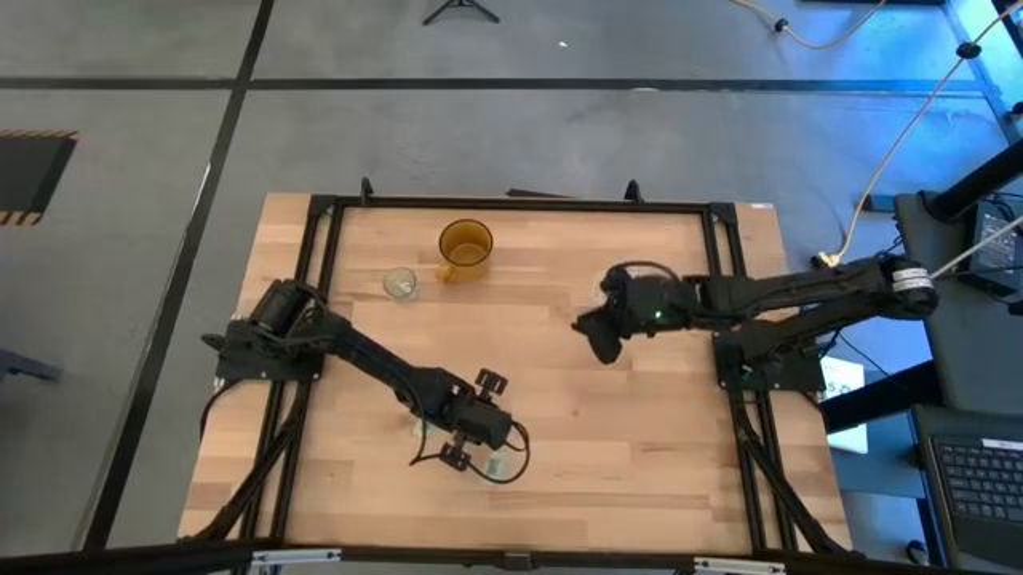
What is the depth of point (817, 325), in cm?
81.9
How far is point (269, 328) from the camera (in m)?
0.679
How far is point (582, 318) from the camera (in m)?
0.911
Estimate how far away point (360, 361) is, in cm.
70.1
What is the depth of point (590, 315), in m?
0.900
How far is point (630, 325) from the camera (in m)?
0.815
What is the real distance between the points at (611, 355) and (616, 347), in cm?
2.0
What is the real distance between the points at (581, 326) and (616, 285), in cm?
11.6
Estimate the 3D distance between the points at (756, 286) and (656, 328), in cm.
15.7
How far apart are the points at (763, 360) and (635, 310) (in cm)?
29.4
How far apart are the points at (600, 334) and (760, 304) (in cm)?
22.8
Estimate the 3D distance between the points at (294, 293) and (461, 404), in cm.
29.6
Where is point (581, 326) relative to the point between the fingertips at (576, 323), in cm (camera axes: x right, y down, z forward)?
0.4, 0.3, -3.1
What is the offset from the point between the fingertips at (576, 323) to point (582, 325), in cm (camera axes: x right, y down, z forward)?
0.6, 0.0, -3.7
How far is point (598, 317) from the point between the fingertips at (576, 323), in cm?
8.0
